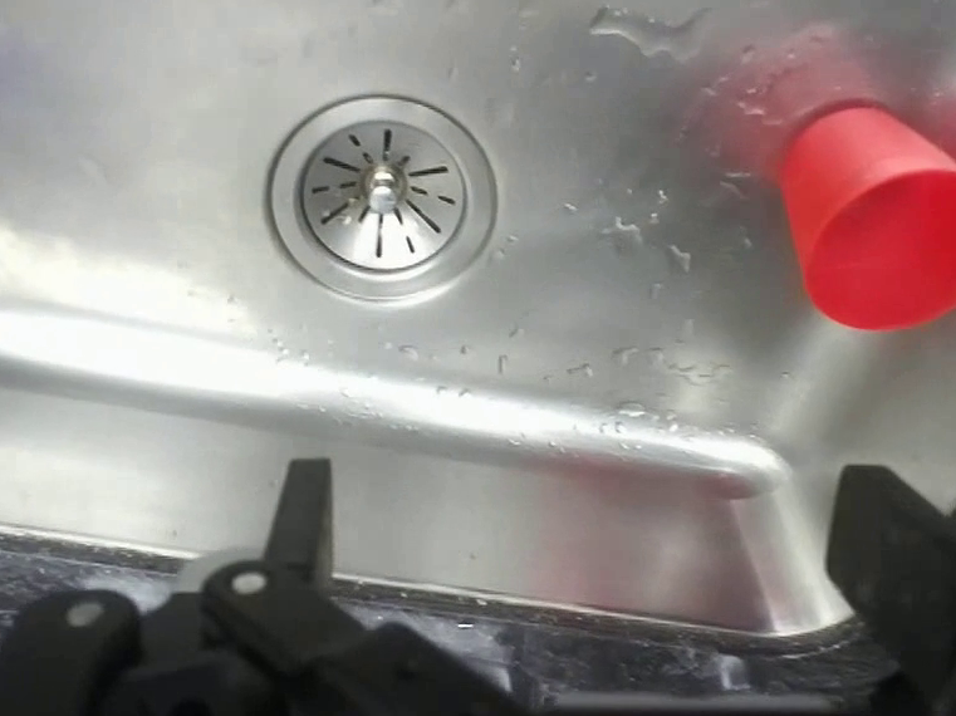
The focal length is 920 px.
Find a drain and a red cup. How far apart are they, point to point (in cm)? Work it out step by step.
Drain: pixel (382, 173), depth ≈ 44.4 cm
Red cup: pixel (896, 217), depth ≈ 35.9 cm
Offset across the image ≈ 20.6 cm
Depth offset = 44.4 - 35.9 = 8.5 cm
Distance = √(offset across the image² + depth offset²) = √(20.6² + 8.5²) = 22.3 cm
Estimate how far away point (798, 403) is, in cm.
50.5
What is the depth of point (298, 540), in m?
0.127
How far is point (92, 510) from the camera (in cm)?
47.7
